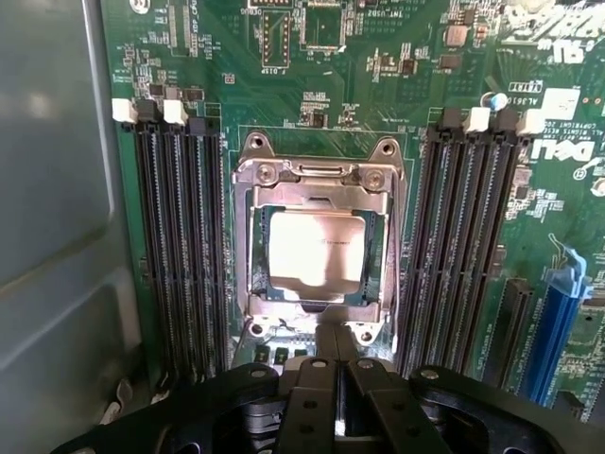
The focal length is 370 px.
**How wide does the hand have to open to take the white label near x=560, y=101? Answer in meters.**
0.013 meters

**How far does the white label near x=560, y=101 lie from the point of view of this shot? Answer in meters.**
0.146 meters

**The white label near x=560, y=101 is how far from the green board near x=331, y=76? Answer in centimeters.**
9.2 centimeters

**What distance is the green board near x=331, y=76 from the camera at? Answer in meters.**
0.149 meters

